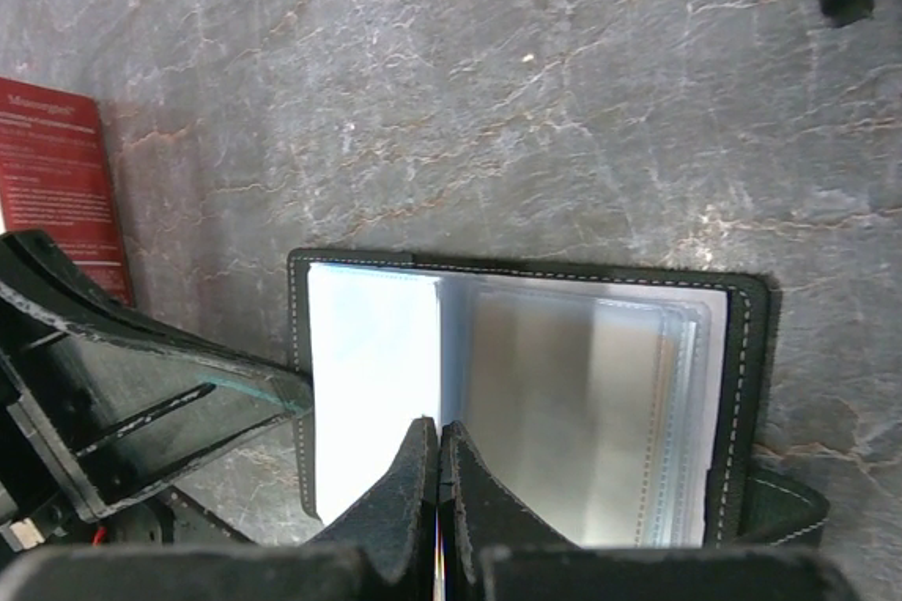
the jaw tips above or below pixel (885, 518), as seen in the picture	above
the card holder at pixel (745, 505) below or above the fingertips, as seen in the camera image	below
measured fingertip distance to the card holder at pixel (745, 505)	2.8 inches
